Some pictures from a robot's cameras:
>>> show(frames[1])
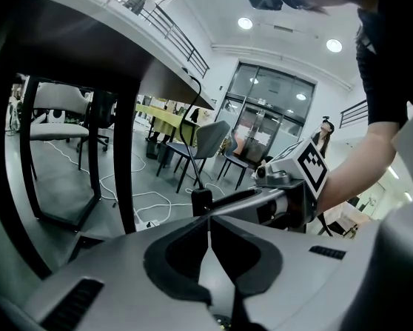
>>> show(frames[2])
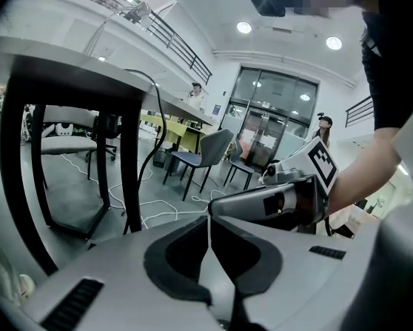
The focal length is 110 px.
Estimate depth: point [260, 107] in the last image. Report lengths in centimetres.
395 centimeters

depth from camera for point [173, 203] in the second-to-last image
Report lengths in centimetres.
94 centimeters

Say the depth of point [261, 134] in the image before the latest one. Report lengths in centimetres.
411 centimeters

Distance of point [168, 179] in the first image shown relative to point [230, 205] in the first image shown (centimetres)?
125 centimeters

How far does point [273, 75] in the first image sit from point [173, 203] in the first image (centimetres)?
581 centimeters

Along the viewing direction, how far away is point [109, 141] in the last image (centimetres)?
191 centimeters

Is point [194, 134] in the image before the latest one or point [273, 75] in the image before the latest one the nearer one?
point [194, 134] in the image before the latest one

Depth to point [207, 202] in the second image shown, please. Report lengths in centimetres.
124 centimeters

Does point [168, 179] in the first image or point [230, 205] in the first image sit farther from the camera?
point [168, 179] in the first image

